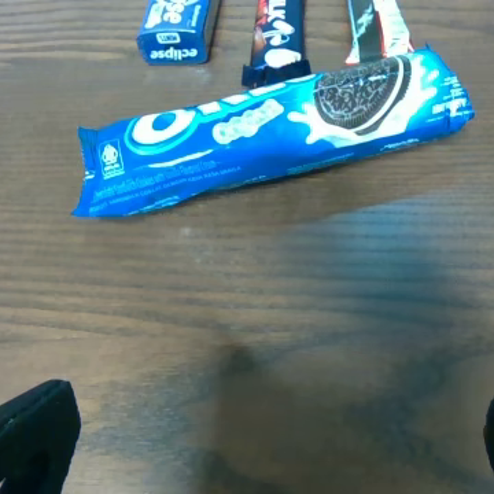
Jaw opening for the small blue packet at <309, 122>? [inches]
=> 1.6 in
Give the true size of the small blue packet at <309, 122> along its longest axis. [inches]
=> 6.7 in
